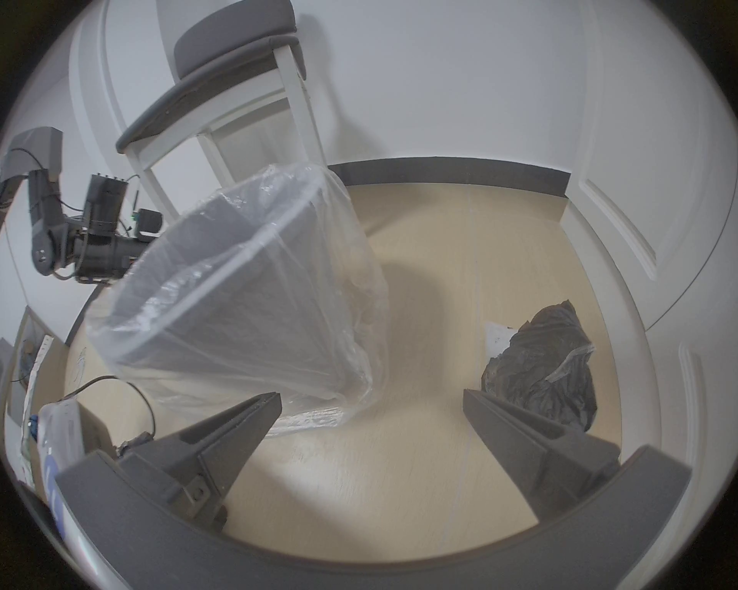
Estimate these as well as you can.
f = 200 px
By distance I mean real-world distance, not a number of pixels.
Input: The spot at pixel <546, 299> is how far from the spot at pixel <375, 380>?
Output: Somewhere around 13.0 inches.
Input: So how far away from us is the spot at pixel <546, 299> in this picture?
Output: It's roughly 11.3 inches from the lens.
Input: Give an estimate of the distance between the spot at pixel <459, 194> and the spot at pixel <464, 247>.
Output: Roughly 11.1 inches.
